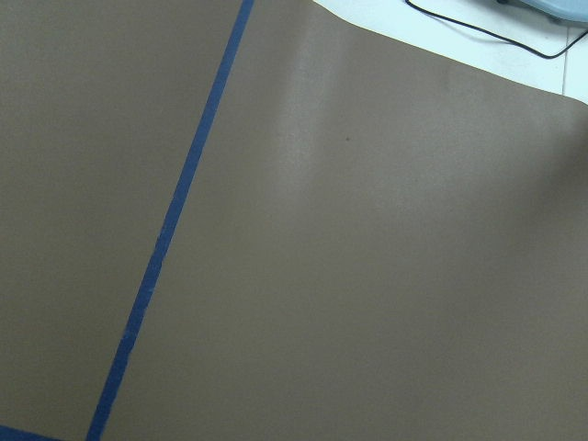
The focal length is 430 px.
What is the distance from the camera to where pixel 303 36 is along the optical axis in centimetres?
39.2

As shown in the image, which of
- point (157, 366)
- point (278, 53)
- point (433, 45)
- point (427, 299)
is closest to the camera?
point (157, 366)

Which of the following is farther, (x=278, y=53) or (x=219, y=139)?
(x=278, y=53)

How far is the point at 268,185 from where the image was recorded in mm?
352

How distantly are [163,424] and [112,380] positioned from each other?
0.05 m

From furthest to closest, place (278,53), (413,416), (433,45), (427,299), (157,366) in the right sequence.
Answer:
(433,45) > (278,53) > (427,299) > (413,416) > (157,366)

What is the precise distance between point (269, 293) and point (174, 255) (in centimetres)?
7.8

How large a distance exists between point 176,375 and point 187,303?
0.05 m

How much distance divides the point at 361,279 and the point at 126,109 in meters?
0.23

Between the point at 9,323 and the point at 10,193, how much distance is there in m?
0.10

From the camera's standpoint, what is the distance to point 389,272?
1.156 feet

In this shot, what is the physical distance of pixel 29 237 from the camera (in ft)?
1.02

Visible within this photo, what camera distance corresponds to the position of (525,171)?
399mm

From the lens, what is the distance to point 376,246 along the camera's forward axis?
1.167 feet

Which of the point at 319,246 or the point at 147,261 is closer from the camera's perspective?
the point at 147,261

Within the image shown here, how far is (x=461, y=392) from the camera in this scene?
1.108 feet

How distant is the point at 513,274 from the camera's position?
1.216 feet

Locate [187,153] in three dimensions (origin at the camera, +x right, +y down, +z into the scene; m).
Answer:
(-0.086, -0.056, 0.346)

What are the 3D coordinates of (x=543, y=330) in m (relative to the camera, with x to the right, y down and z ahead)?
(0.211, 0.091, 0.362)

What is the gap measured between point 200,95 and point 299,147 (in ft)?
0.31

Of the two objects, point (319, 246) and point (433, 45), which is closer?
point (319, 246)

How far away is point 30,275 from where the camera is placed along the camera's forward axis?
0.30m

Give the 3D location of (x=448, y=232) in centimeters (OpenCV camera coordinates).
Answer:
(13.4, 0.9, 37.0)
